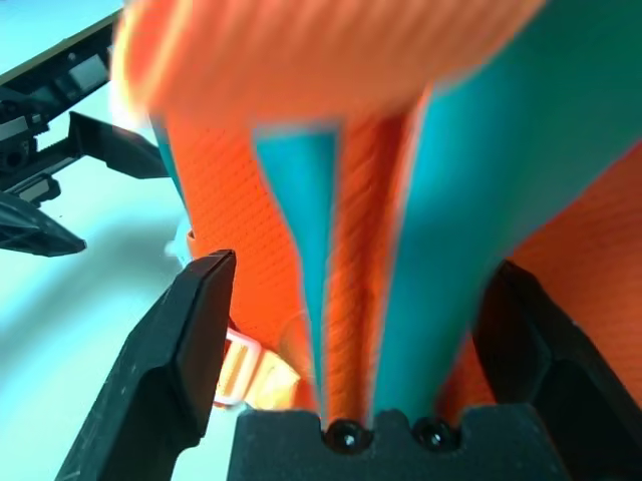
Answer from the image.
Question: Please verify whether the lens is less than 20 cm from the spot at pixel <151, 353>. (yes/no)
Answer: Yes.

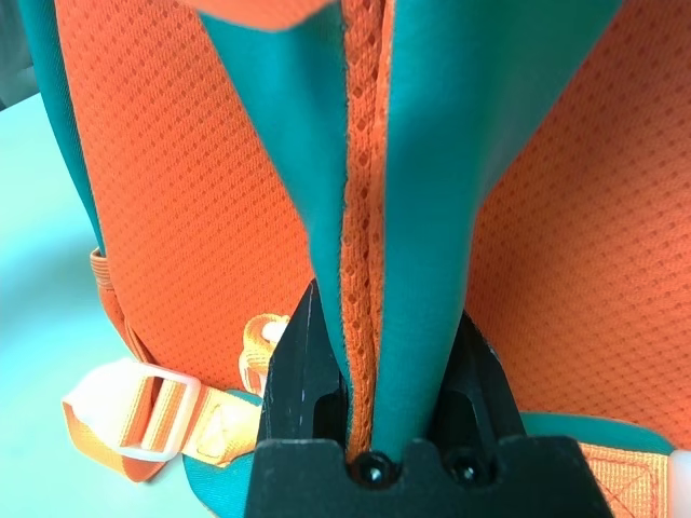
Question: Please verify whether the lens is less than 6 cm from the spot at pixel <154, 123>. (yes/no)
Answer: No.

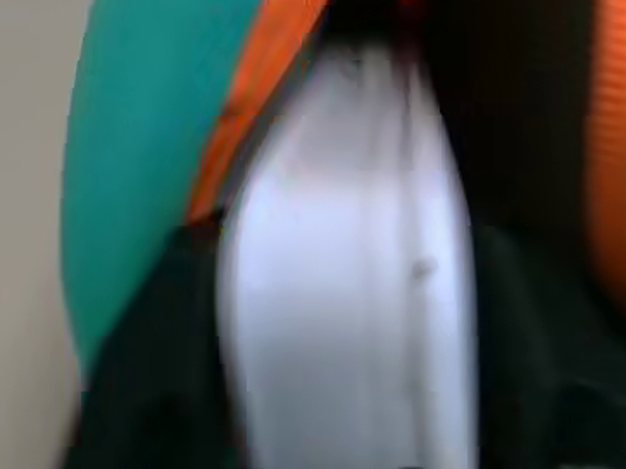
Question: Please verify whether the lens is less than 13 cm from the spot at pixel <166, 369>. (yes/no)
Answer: Yes.

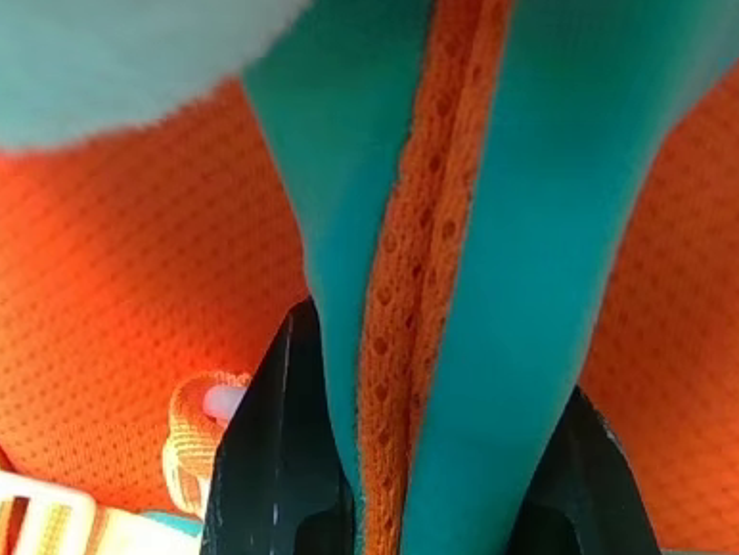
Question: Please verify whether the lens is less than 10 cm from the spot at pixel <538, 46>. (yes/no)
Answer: Yes.

